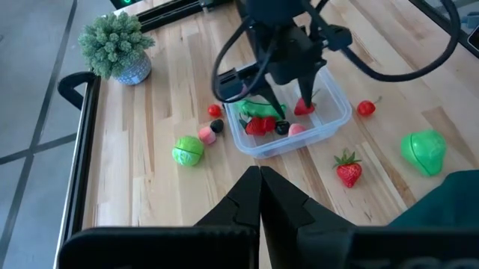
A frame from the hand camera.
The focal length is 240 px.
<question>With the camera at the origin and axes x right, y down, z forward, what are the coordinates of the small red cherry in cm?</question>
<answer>[19.3, -4.4, 37.5]</answer>
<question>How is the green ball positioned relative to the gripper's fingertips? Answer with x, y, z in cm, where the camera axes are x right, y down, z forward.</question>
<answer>[-9.9, 0.4, 29.5]</answer>
